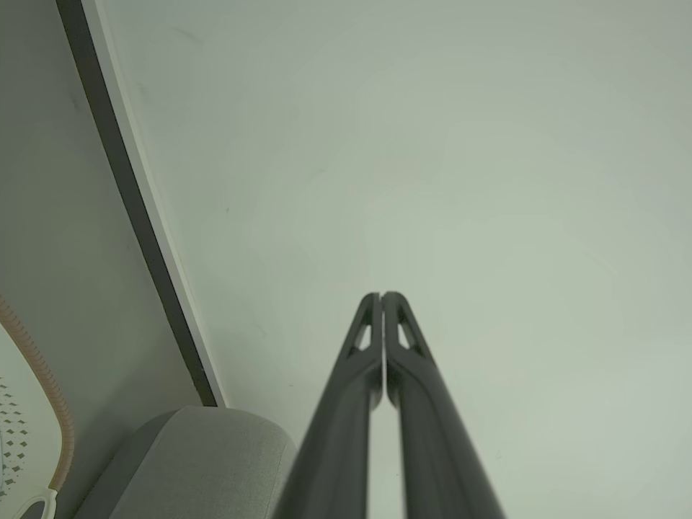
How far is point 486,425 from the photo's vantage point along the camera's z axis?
91.9 cm

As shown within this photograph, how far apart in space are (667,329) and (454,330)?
1.555 feet

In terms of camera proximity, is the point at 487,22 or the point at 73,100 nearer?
the point at 487,22

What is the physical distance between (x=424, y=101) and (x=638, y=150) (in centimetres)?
37.0

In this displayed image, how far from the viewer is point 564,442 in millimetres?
924

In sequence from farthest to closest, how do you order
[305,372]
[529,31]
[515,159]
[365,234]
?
[305,372], [365,234], [515,159], [529,31]

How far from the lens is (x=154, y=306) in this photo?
801 millimetres

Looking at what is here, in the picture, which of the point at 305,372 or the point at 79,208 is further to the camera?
the point at 305,372

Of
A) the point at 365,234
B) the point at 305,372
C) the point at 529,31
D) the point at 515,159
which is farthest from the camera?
the point at 305,372

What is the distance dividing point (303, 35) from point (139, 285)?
571 mm

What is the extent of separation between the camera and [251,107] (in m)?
0.600

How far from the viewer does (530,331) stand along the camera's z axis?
751mm

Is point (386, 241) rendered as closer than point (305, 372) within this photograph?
Yes

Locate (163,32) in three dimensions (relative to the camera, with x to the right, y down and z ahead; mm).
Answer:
(-277, -347, 561)

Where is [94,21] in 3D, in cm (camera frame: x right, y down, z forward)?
(-37.9, -35.9, 55.5)

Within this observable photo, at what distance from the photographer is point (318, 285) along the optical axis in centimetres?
75.4

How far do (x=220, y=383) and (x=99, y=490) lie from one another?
37.7cm

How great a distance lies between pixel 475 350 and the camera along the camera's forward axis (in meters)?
0.795

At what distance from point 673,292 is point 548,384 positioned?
1.121 feet

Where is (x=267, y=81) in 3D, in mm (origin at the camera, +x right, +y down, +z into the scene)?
(-122, -282, 578)

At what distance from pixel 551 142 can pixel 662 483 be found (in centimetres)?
120.7

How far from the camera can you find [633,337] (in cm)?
72.5

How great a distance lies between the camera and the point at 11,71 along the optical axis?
492 mm
